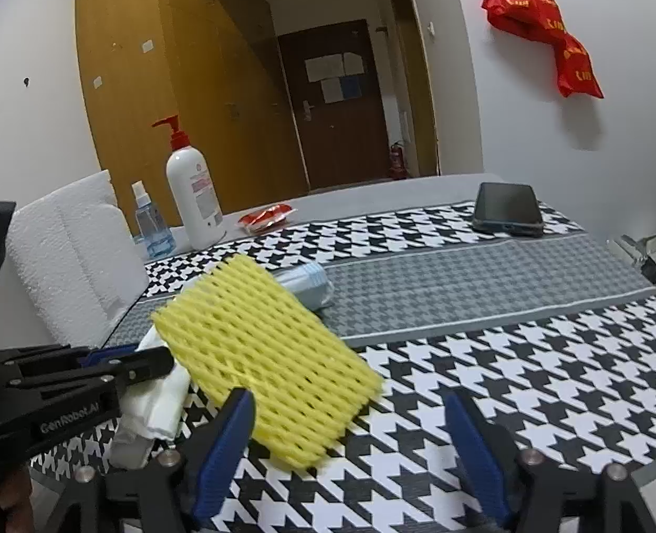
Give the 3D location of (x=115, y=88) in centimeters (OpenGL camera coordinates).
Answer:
(-109.7, 95.5, -119.9)

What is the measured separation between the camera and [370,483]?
111 mm

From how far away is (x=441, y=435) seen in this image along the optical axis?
12.4 cm

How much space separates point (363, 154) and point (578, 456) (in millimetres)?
3938

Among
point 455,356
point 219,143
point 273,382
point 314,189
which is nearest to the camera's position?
point 273,382

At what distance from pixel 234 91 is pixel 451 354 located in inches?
90.72

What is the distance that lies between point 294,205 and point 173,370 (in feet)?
1.268

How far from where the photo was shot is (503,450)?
0.219 ft

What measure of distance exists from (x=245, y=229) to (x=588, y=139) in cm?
149.7

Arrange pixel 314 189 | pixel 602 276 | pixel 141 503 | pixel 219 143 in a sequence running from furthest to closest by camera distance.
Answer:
pixel 314 189 > pixel 219 143 > pixel 602 276 > pixel 141 503

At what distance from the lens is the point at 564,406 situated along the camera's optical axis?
0.114m

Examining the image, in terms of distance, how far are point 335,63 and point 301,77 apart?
433 mm

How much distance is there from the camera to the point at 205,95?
60.27 inches

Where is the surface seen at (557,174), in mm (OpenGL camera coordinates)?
(997, 449, -1122)

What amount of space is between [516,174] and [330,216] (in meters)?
1.131

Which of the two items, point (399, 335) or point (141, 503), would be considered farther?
point (399, 335)

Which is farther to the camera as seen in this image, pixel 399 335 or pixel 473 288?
pixel 473 288

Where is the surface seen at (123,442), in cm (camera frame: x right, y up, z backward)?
(-11.9, -9.4, -13.5)

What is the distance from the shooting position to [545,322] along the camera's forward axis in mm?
169

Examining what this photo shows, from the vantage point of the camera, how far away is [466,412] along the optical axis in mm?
86

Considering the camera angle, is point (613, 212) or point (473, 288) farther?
point (613, 212)

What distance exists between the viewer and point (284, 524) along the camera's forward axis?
9.9cm

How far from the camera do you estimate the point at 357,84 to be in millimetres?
3339
